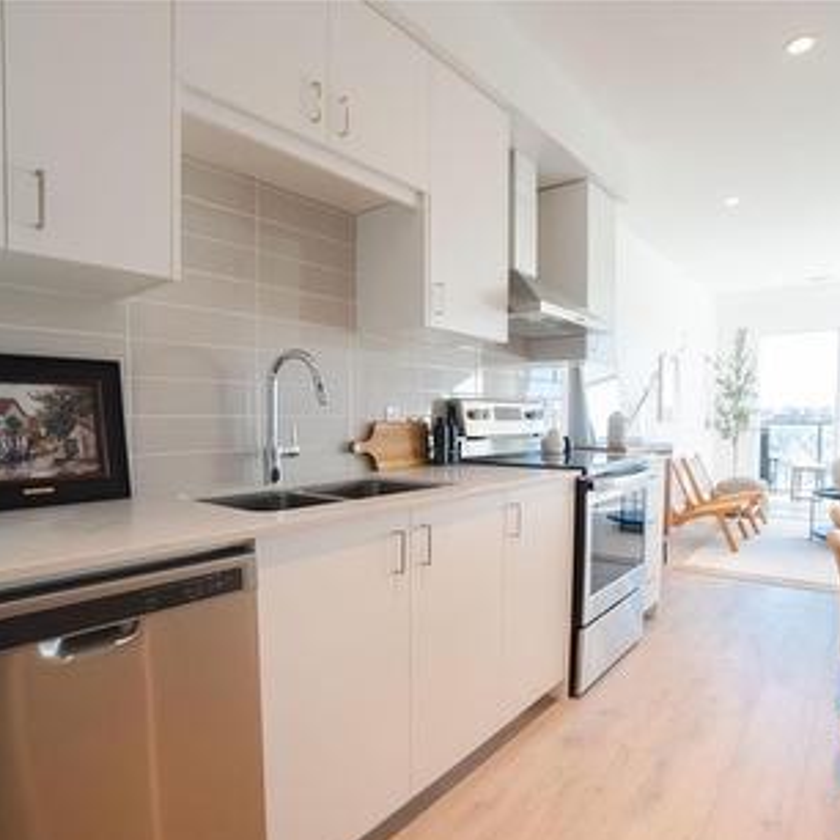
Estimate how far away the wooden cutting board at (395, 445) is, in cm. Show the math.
Edge pixels: (352, 444), (428, 444)
Real size ≈ 30.2 cm
Apparent size = 428 − 352 = 76 px
Focal length ≈ 590 px
Depth = focal length × real size ÷ apparent size = 590 × 30.2 ÷ 76 = 234.4 cm
